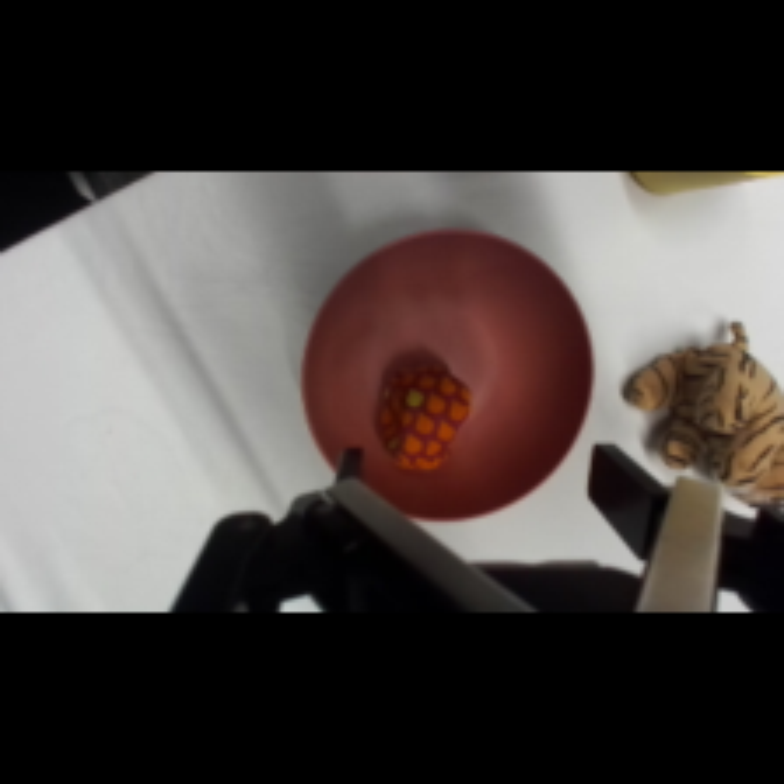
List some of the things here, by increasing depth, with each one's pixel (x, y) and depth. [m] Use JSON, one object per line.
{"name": "tiger plush toy", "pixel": [726, 407], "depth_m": 0.242}
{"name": "orange pinecone-shaped toy", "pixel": [421, 414], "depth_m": 0.260}
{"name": "red bowl", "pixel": [488, 306], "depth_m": 0.286}

